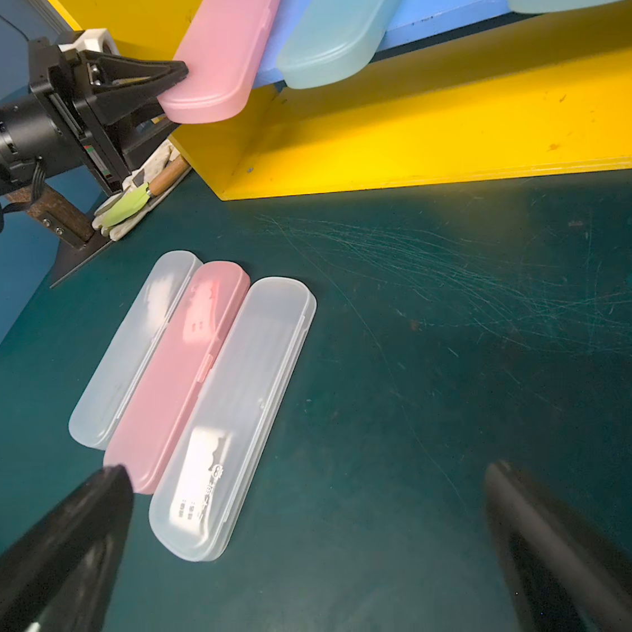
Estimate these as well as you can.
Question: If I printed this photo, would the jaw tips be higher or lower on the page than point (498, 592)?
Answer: Higher.

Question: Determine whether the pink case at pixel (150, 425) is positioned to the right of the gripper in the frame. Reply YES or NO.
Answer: NO.

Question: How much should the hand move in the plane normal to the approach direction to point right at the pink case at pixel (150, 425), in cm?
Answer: Left: 15 cm and down: 19 cm.

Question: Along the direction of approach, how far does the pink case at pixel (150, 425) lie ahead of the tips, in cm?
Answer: Approx. 20 cm.

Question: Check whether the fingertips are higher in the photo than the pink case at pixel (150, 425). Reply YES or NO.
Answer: NO.

